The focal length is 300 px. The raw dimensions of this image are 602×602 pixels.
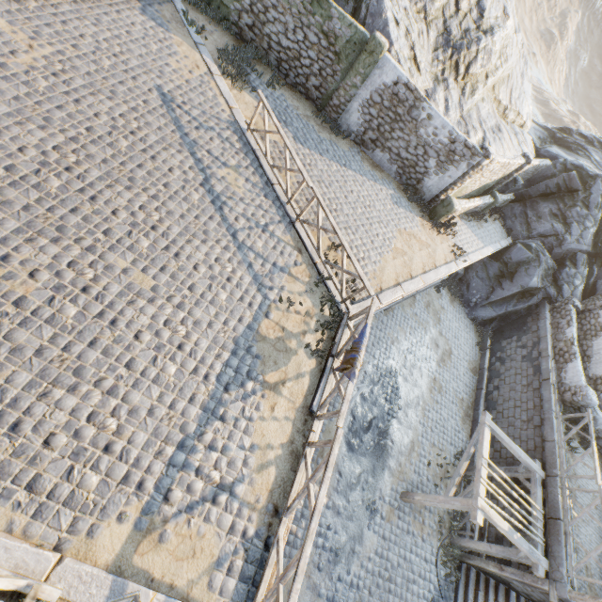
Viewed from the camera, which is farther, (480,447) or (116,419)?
(480,447)

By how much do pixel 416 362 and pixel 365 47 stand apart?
42.8 feet

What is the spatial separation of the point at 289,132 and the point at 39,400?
1075 centimetres

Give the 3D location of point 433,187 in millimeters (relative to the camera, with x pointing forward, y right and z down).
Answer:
(13641, 5989, -5137)

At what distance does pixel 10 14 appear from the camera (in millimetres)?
7180

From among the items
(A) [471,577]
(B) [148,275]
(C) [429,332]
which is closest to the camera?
(B) [148,275]

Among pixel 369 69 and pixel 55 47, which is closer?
pixel 55 47

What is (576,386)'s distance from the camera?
12.9 meters

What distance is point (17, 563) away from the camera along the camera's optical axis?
3.86m

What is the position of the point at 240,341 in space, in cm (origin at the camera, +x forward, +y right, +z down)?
(675, -136, 92)

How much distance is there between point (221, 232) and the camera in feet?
25.3

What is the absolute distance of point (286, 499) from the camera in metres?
5.89

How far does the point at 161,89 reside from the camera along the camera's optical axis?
870cm

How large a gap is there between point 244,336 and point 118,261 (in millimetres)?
2974

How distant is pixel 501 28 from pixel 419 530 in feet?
84.4

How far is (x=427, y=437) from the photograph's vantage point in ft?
42.3

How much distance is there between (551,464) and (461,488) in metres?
3.44

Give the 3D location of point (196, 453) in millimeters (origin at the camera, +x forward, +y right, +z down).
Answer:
(5422, -1889, 2753)

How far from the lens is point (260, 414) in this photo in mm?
6305

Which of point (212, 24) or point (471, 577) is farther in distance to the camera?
point (212, 24)

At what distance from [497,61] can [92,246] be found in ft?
79.1

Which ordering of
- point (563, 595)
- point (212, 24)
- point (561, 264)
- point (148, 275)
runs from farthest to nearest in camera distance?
1. point (561, 264)
2. point (212, 24)
3. point (563, 595)
4. point (148, 275)

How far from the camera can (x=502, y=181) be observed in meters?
16.8
